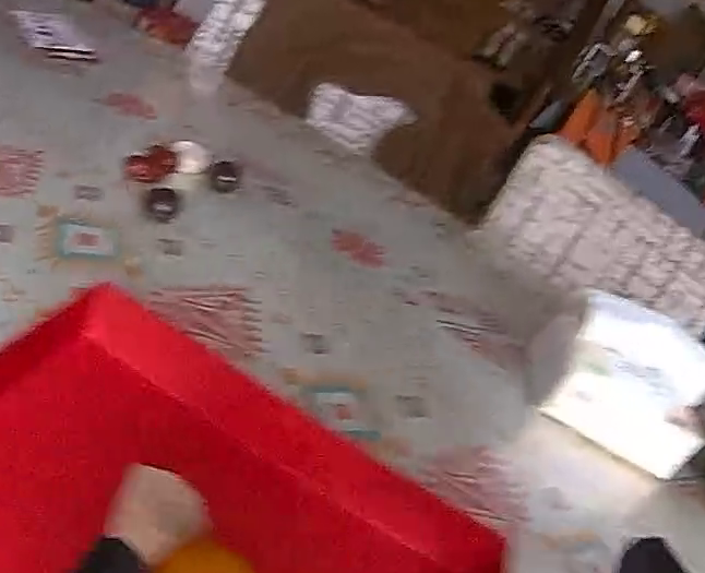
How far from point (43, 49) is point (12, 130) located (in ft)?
0.656

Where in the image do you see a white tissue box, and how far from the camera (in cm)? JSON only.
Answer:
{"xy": [625, 378], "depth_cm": 47.1}

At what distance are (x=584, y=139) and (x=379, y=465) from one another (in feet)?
8.154

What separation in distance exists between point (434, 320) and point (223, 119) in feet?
1.009

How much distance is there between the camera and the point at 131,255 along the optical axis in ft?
1.288

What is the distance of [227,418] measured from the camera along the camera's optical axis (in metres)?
0.306

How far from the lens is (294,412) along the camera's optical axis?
297mm

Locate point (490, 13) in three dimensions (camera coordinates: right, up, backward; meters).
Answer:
(0.790, 1.624, -3.676)

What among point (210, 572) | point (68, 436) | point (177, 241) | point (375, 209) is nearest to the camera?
point (210, 572)

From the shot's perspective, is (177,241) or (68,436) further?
(177,241)

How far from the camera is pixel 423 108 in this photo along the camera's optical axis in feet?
3.055

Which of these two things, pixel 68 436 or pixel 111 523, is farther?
pixel 68 436

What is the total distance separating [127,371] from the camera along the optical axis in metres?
0.306

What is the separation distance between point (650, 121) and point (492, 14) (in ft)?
4.255

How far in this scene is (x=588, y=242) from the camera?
95.9 centimetres

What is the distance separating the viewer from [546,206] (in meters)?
0.951

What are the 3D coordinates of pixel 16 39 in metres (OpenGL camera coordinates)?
(-0.335, 0.255, -0.583)

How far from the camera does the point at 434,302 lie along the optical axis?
1.791 ft
